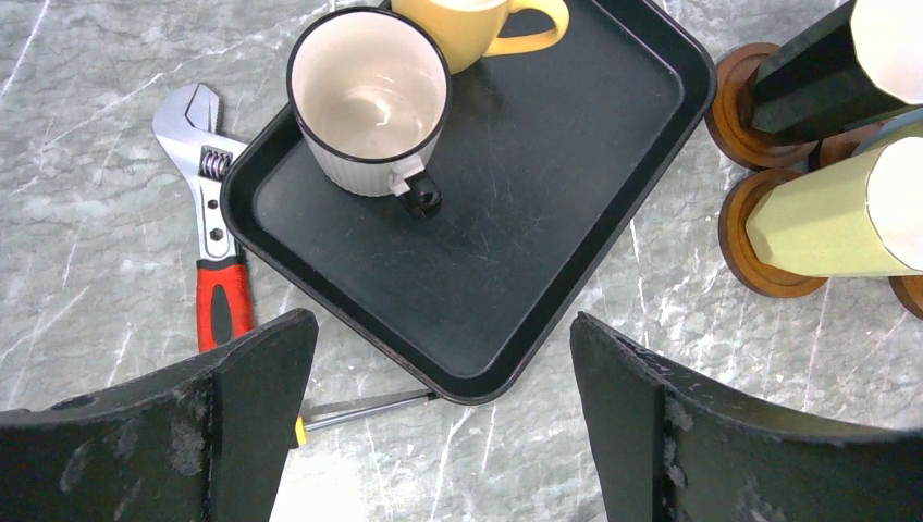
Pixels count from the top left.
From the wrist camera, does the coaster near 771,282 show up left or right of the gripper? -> right
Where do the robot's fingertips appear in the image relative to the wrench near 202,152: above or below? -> below
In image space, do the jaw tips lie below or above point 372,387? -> above
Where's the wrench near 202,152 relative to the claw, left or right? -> left
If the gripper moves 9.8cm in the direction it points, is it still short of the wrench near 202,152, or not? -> yes
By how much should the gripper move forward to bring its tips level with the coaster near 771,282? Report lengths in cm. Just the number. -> 15.2
